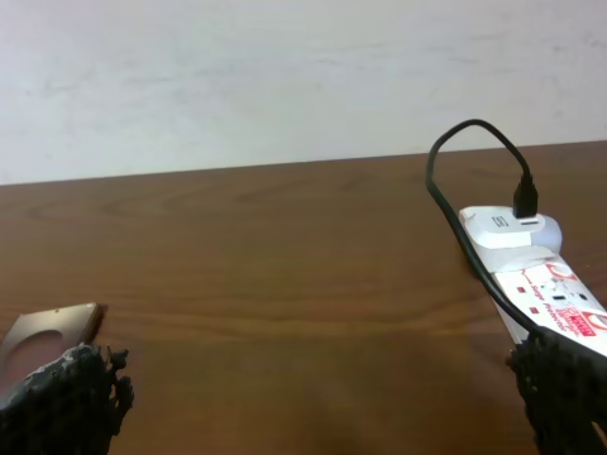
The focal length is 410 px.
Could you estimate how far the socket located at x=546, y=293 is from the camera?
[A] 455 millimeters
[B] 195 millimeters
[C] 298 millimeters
[C] 298 millimeters
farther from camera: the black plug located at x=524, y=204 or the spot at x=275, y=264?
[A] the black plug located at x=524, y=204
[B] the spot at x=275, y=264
[B] the spot at x=275, y=264
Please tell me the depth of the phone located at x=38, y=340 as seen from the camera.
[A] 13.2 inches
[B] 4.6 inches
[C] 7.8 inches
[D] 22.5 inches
[A] 13.2 inches
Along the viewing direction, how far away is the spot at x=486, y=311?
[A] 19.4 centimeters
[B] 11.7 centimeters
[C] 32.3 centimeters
[C] 32.3 centimeters
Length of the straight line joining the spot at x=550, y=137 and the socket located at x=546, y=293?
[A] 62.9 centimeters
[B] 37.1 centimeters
[B] 37.1 centimeters
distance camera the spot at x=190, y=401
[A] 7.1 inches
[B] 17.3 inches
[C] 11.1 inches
[C] 11.1 inches
